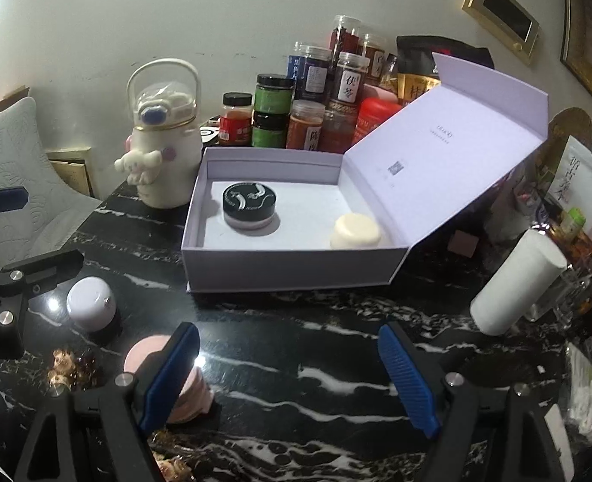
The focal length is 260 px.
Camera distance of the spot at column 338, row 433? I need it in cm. Around 16.6 centimeters.
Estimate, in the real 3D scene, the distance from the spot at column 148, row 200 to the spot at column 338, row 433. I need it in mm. Around 347 millimeters.
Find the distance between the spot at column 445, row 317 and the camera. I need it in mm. Around 269 millimeters.
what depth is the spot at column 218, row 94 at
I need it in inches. Around 22.4 inches.
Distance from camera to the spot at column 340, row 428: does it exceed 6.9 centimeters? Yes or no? Yes.
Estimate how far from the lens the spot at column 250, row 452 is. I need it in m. Around 0.146 meters.
